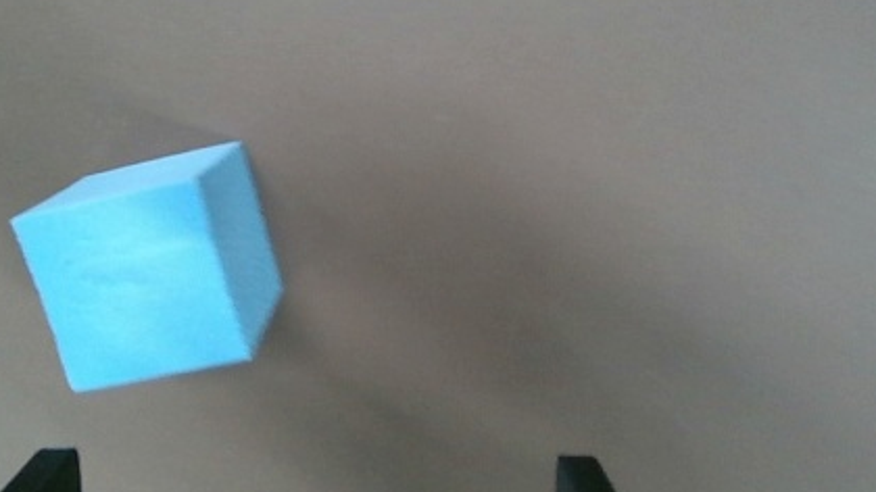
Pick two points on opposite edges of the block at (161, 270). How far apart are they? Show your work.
Physical span ~ 7.9 cm
Edge pixels: (42, 302), (270, 241)
Span in the image = sqrt((270 - 42)**2 + (302 - 241)**2) = 236 px
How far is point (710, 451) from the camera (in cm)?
31.6
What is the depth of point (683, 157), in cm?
28.8
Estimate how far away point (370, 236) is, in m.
0.300
